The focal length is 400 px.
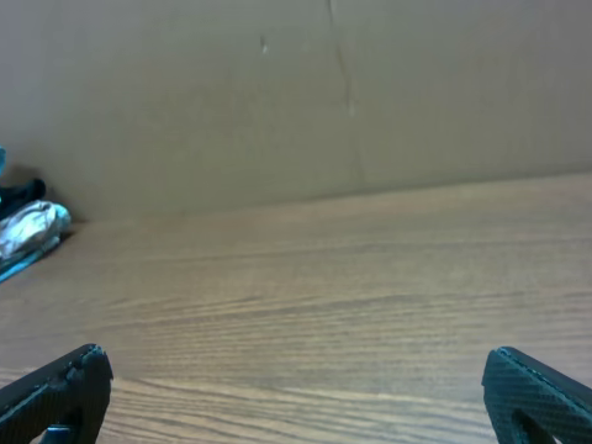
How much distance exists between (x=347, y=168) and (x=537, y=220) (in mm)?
270

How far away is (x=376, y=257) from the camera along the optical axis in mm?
472

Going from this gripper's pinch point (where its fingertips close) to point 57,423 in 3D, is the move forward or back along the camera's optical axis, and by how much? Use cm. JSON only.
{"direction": "back", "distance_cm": 1.8}

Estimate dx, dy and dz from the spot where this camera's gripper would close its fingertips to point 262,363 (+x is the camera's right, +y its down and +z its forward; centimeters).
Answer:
(-3.0, 9.2, 26.4)

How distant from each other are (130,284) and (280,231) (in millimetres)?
221

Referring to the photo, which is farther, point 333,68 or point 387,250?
point 333,68

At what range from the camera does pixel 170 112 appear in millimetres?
641

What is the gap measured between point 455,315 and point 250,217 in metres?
0.382

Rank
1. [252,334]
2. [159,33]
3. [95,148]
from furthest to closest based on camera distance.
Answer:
[95,148], [159,33], [252,334]

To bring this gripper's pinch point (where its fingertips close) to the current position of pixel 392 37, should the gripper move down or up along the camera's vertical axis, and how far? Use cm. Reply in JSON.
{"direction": "up", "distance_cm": 27.4}

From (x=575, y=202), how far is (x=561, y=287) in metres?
0.178

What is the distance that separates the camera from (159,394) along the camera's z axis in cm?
35.1

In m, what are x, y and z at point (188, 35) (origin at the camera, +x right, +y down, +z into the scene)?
(-0.155, -0.268, 0.571)

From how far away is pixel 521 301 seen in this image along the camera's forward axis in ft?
1.163

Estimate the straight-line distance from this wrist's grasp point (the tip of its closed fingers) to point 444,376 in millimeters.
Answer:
252

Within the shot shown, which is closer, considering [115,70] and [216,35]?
[216,35]

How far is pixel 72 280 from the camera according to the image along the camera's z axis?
1.955 ft

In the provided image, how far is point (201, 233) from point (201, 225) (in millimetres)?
36

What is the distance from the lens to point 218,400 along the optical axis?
0.331 meters

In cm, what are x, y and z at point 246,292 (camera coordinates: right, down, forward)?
(-5.8, 8.2, 46.5)

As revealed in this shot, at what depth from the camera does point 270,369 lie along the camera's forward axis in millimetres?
349

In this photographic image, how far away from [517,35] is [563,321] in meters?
0.355

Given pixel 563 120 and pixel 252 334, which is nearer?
pixel 252 334

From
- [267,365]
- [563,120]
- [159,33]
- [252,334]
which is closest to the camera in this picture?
[267,365]

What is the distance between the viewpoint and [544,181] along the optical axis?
0.545 metres

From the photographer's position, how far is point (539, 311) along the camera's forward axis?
0.339 m

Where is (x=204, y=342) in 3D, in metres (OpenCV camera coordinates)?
(-0.092, 0.121, 0.402)
